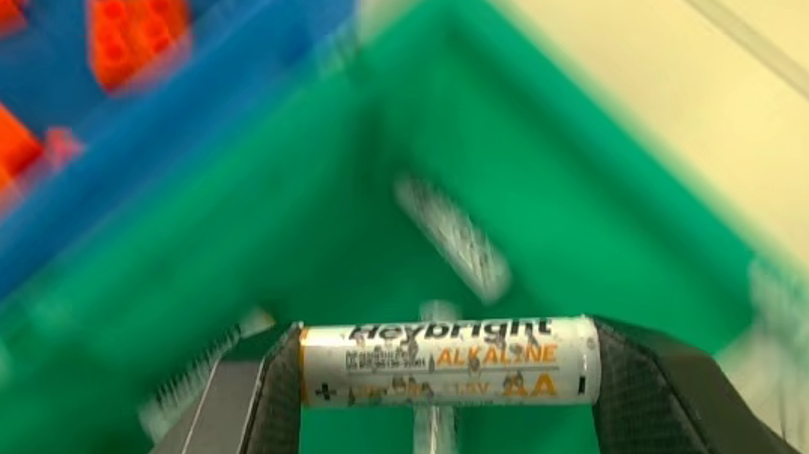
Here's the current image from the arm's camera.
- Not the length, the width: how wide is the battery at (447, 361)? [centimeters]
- 1.3 cm.
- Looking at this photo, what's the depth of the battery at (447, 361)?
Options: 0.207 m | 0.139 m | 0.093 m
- 0.093 m
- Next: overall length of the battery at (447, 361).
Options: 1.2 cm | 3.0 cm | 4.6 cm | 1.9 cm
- 4.6 cm
